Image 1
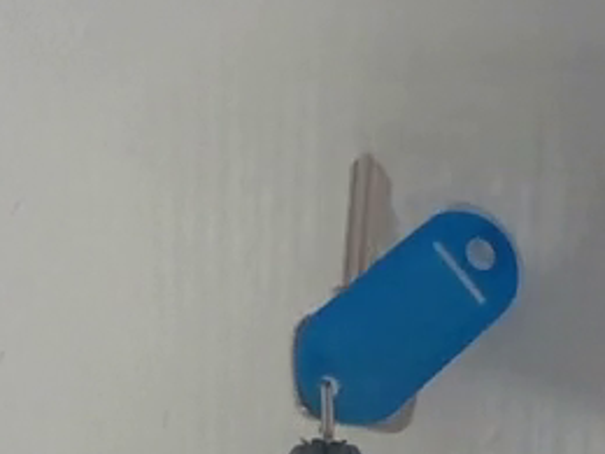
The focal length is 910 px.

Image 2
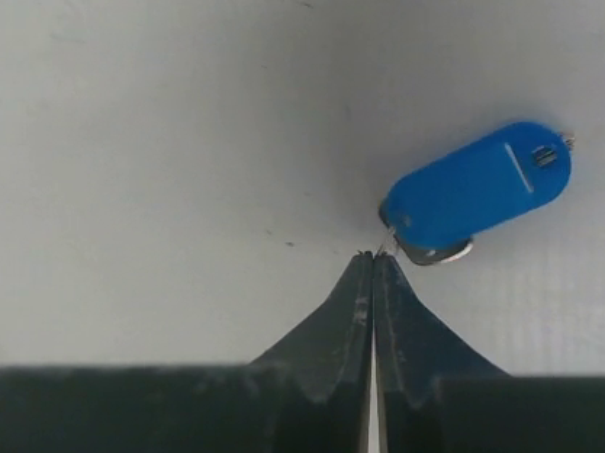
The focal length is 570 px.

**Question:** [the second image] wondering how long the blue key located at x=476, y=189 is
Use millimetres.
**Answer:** 51 mm.

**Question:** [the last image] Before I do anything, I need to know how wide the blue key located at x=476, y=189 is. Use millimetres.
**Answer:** 21 mm.

